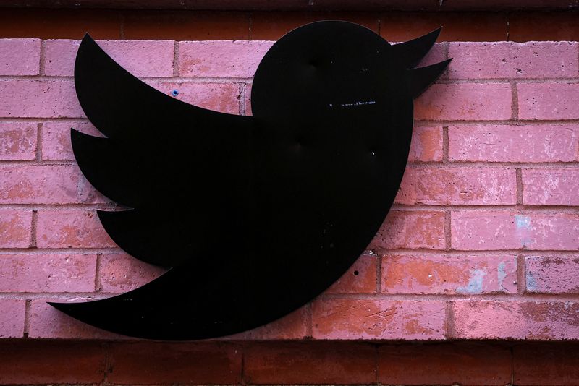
camera-to-point at [127, 61] distance	1.204 m
range to the point at [387, 246]	1.179 m
camera depth of the point at [22, 107]	1.196 m
the black bird logo located at [247, 180] distance from viewpoint	1.159 m
